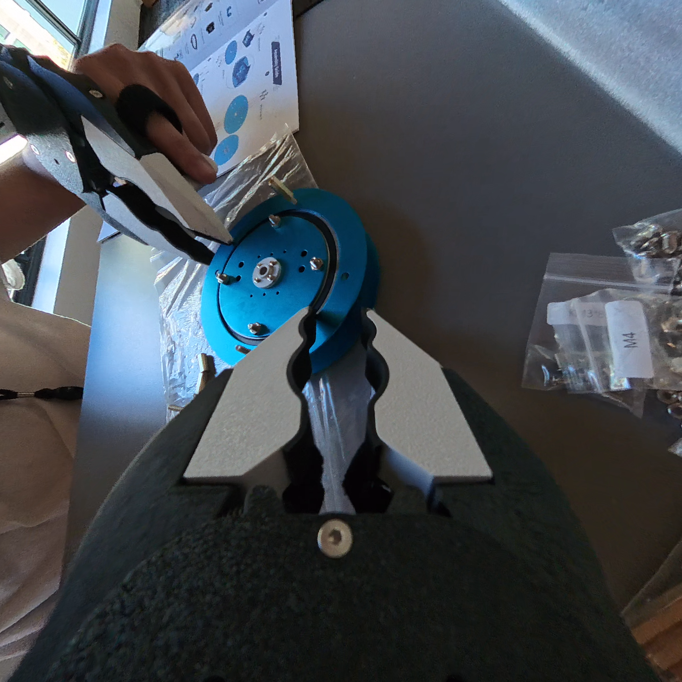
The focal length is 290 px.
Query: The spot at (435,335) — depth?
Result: Approximately 14.7 cm.
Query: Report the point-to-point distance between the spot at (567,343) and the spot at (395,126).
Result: Approximately 17.7 cm.
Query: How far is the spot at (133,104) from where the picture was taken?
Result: Approximately 17.7 cm.
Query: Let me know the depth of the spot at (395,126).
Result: Approximately 19.7 cm.
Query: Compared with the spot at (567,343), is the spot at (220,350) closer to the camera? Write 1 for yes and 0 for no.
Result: 0
